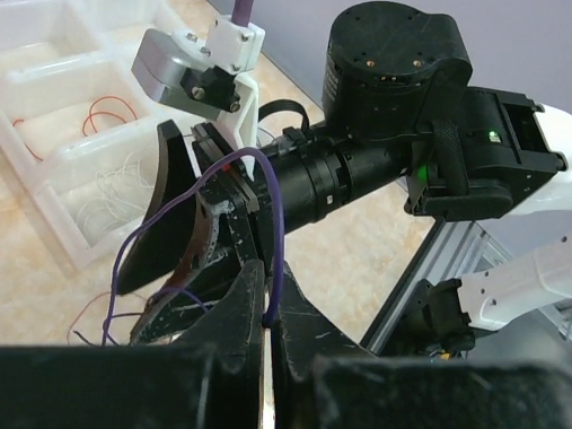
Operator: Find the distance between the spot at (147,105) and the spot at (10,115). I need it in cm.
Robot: about 17.5 centimetres
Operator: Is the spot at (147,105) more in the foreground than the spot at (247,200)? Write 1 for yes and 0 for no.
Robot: 0
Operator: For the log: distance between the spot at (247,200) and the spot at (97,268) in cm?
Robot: about 38.9 centimetres
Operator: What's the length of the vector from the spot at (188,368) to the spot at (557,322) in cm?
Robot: about 99.9 centimetres
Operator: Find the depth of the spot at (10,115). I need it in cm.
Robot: about 55.2 centimetres
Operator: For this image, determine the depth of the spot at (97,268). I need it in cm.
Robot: about 53.5 centimetres
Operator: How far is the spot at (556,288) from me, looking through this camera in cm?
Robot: about 47.7 centimetres
